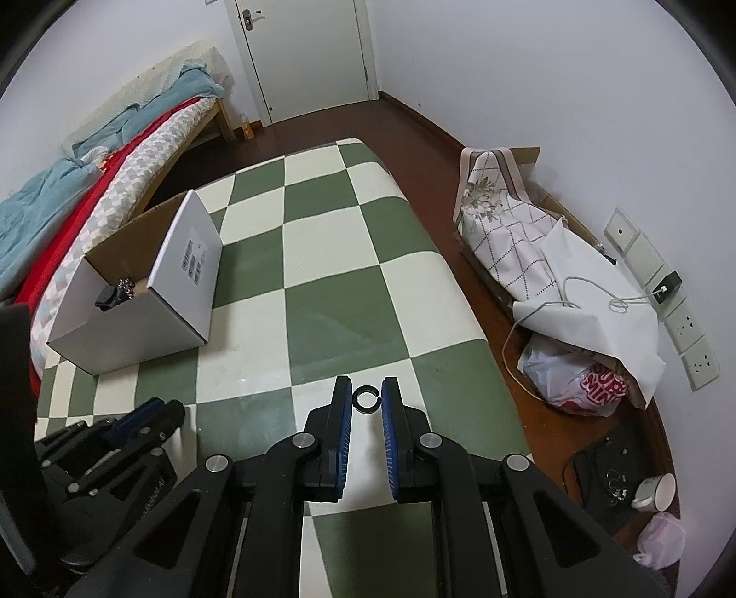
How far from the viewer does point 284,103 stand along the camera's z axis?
5.483 ft

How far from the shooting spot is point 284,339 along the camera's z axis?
0.621ft

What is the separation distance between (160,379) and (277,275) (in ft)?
0.441

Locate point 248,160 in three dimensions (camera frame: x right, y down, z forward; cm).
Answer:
(-70.4, -91.1, 142.1)

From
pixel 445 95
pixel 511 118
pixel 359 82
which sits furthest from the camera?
pixel 359 82

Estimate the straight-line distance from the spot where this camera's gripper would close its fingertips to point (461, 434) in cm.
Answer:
6.2

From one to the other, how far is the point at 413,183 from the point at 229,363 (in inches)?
42.25

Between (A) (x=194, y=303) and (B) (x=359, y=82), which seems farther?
(B) (x=359, y=82)

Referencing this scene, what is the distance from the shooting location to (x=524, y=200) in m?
0.630

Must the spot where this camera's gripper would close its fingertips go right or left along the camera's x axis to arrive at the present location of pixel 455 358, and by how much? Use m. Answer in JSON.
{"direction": "right", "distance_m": 0.054}

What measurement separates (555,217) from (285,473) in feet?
2.575

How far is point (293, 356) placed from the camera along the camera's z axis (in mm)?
182

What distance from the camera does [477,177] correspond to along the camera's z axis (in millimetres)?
559

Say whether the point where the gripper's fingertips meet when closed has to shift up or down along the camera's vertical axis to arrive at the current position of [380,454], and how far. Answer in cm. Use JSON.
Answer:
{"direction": "down", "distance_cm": 4.1}

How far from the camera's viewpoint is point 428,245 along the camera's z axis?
0.222 m

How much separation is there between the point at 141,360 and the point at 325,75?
2.282 meters

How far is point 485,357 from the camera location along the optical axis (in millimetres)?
166

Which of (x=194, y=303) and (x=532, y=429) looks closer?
(x=194, y=303)

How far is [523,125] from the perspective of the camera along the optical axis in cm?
63.3

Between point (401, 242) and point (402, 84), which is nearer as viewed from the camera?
point (401, 242)

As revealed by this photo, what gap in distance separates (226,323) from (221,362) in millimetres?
34

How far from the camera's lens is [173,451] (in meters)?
0.149

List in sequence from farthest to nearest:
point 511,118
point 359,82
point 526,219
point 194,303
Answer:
1. point 359,82
2. point 511,118
3. point 526,219
4. point 194,303

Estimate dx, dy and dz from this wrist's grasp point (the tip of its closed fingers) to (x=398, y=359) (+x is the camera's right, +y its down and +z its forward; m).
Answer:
(0.019, -0.008, 0.043)

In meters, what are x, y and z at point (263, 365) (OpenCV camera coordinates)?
(-0.069, 0.036, 0.180)

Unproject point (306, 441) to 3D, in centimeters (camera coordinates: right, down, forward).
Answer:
(-1.7, 3.6, 7.3)

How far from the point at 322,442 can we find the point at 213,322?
17.5 cm
